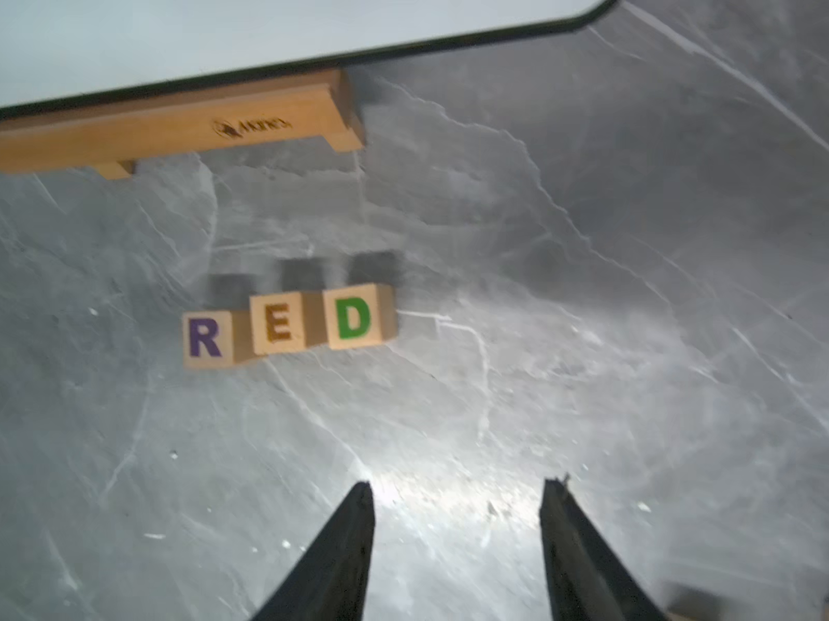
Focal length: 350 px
Robot, how far are your fingertips from the light-wood letter block near 360,309? (in meters) 0.11 meters.
distance gripper fingertips→the wooden stand near 298,106? (in meters) 0.16 meters.
